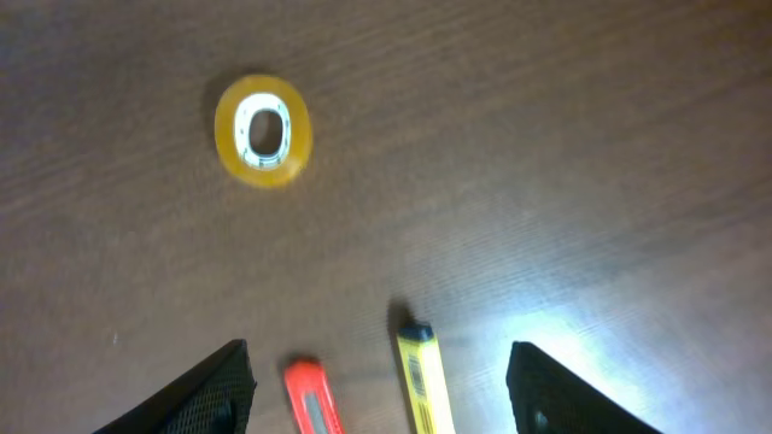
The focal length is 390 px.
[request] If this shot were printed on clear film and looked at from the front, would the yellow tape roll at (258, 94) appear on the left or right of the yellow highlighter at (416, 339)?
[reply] left
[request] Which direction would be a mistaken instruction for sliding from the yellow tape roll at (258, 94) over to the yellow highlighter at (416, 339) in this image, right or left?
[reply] left
